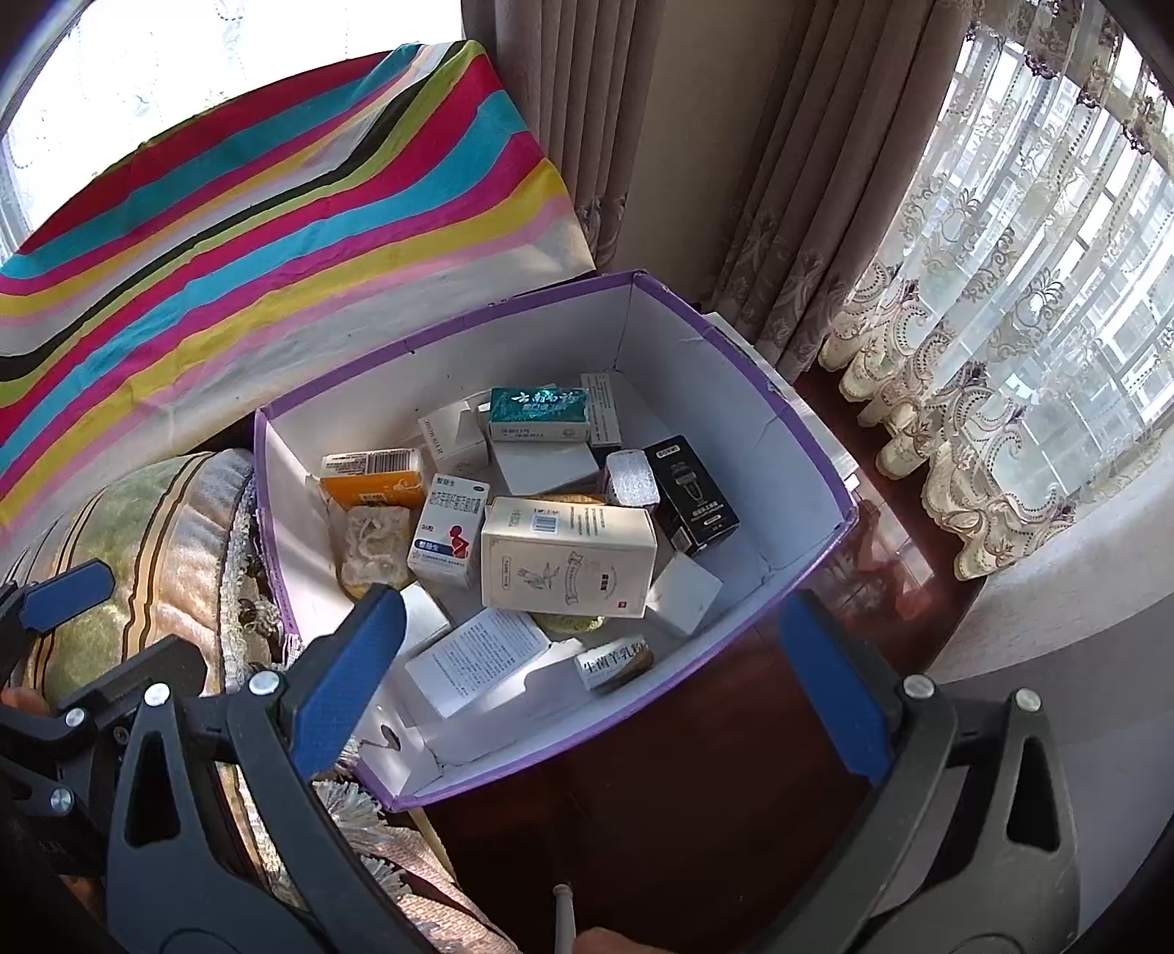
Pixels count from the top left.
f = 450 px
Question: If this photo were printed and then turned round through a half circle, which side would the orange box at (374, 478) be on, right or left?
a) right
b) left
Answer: a

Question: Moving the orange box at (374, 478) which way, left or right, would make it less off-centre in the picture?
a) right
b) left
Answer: a

